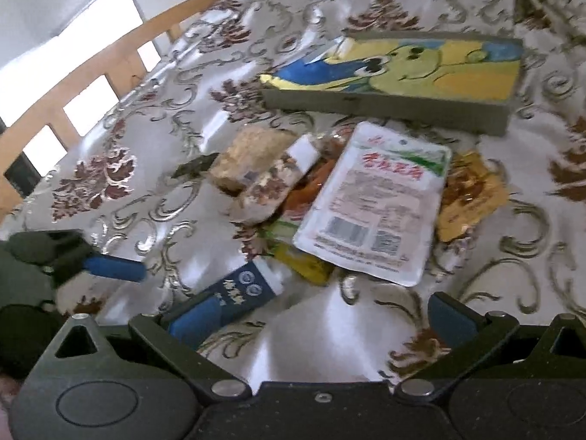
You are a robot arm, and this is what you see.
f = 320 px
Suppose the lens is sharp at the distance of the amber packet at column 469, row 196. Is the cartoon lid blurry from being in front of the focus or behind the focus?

Behind the focus

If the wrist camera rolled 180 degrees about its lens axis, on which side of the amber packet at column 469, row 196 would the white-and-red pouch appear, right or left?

Right

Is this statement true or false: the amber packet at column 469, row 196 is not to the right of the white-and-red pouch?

False

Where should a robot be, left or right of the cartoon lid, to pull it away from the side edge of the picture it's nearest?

Left

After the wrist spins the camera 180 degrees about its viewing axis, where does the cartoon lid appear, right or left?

Left

